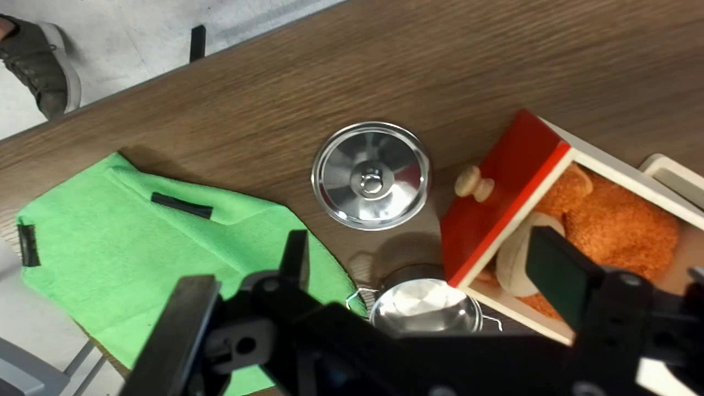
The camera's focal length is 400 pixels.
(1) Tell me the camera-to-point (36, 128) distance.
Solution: Approx. 338 mm.
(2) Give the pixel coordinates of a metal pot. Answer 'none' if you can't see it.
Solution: (423, 302)
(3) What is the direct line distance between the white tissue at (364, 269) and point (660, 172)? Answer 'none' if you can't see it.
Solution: none
